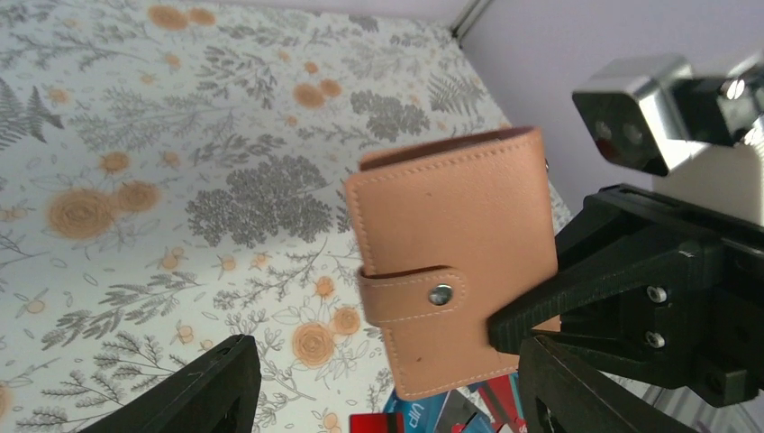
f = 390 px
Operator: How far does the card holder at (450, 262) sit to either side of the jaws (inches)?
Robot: About 0.9 inches right.
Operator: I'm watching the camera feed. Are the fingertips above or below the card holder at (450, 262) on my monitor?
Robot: In the image, the fingertips are below the card holder at (450, 262).
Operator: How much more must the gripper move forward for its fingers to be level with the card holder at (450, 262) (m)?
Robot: Roughly 0.060 metres.
